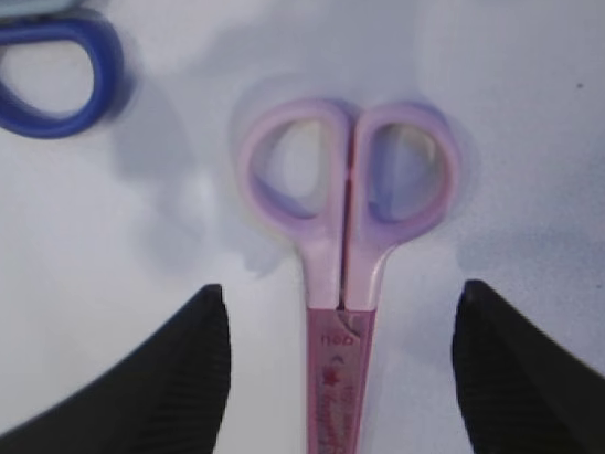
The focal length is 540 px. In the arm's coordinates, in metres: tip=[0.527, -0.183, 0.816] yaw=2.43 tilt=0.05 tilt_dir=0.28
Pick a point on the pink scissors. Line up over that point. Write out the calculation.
Pink scissors: at (345, 236)
Where the gripper would land: (340, 252)
Offset right in the picture ≈ 0.001 m
Offset up in the picture ≈ 0.003 m
Picture right, in the arm's axes = (cos(yaw), sin(yaw)) = (cos(2.43), sin(2.43)) = (-0.757, 0.653)
Picture up, in the arm's axes = (-sin(yaw), cos(yaw)) = (-0.653, -0.757)
Move = offset right × picture right + offset up × picture up = 0.001 × (-0.757, 0.653) + 0.003 × (-0.653, -0.757) = (-0.003, -0.002) m
Goal = tip + move = (0.527, -0.183) + (-0.003, -0.002) = (0.524, -0.185) m
Distance to move = √((-0.003)² + (-0.002)²) = 0.004 m
Lined up already (within 0.02 m)? 0.004 < 0.02, so yes
